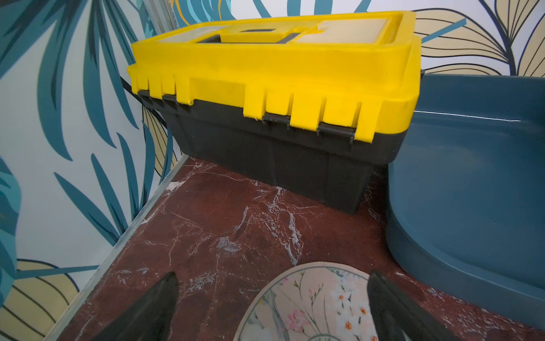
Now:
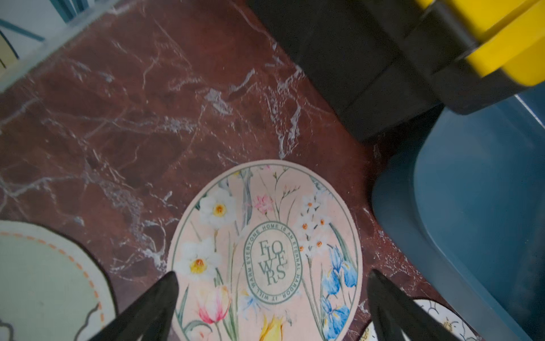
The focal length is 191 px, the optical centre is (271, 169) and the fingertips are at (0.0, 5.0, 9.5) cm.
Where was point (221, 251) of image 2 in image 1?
out of view
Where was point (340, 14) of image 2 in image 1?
[282, 149]
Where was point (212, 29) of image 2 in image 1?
[210, 197]
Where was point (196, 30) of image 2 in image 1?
[200, 203]
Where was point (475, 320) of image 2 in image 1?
out of view
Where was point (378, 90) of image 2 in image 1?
[334, 174]
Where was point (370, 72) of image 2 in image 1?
[321, 166]
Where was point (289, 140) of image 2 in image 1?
[294, 244]
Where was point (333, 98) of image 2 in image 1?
[312, 194]
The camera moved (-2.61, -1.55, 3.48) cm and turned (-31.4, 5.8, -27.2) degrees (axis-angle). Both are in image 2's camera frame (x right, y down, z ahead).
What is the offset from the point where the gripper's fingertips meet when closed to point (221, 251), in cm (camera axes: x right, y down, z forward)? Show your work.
In image 1: out of view, so can't triangulate
Depth ≈ 16.8 cm
Right of the camera ≈ -4.5 cm
Down from the camera ≈ 6.7 cm
Offset = (right, down, depth) - fingertips = (-4.5, 6.7, 16.8) - (0.0, 5.0, 9.5) = (-4.5, 1.7, 7.3) cm
Would the fingertips close on that exact spot? no
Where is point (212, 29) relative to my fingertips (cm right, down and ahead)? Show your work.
In image 1: (210, 197)
Lens distortion: small, but non-square pixels can throw off triangulation
Depth ≈ 21.6 cm
Right of the camera ≈ -6.7 cm
Down from the camera ≈ -14.8 cm
Offset = (right, down, depth) - fingertips = (-6.7, -14.8, 21.6) - (0.0, 5.0, 9.5) = (-6.7, -19.8, 12.1) cm
Would the fingertips close on that exact spot? no
